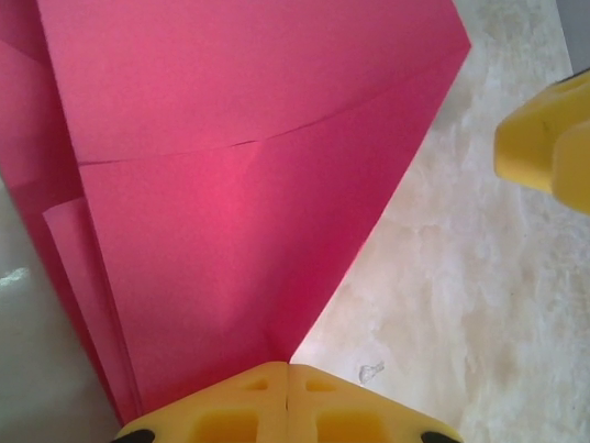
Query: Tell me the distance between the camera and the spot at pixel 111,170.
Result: 3.7 inches.
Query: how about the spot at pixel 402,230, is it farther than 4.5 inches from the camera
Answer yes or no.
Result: Yes.
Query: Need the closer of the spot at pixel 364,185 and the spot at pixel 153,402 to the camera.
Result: The spot at pixel 153,402.
